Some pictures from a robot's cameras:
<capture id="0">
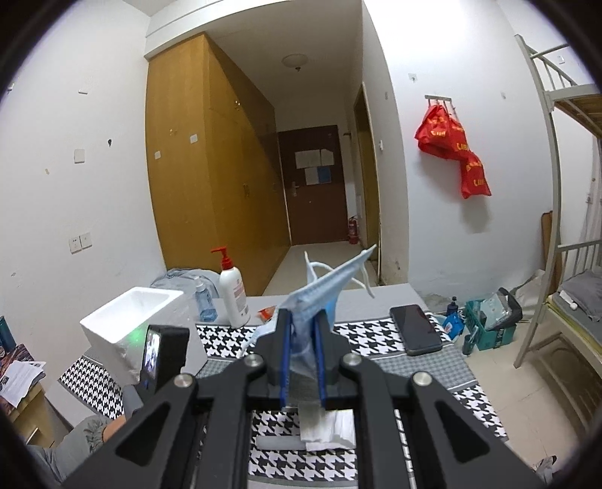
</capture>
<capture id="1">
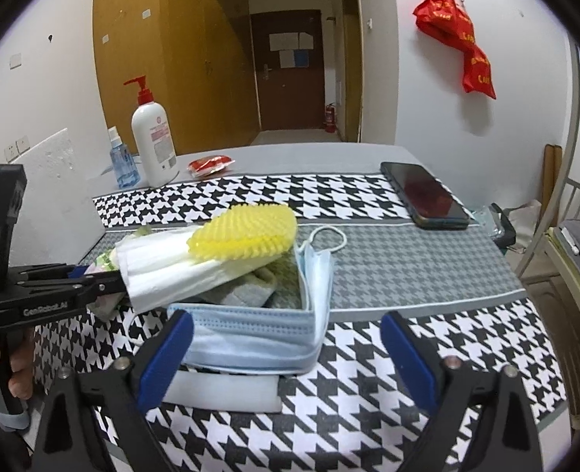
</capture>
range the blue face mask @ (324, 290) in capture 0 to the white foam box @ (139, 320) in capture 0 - 0.32 m
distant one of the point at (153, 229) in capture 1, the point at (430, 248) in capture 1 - The point at (153, 229) in capture 1
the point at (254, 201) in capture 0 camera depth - 2.37 m
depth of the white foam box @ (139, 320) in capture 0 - 0.28 m
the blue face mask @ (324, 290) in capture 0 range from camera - 0.11 m
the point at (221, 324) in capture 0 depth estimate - 0.56 m
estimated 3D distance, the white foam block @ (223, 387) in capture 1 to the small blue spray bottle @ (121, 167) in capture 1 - 0.45 m
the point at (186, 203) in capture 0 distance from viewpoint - 1.51 m
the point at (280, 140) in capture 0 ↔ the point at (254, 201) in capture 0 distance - 1.88 m
